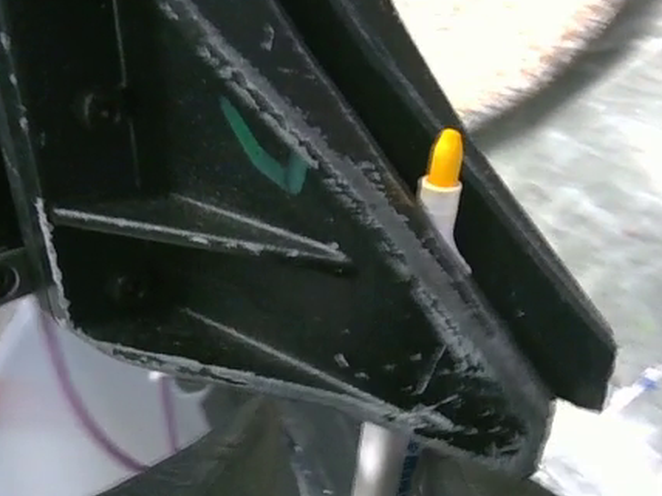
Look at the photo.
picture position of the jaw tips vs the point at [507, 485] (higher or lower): higher
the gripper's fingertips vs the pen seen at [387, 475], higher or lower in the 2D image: higher
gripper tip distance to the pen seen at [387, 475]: 0.041 metres
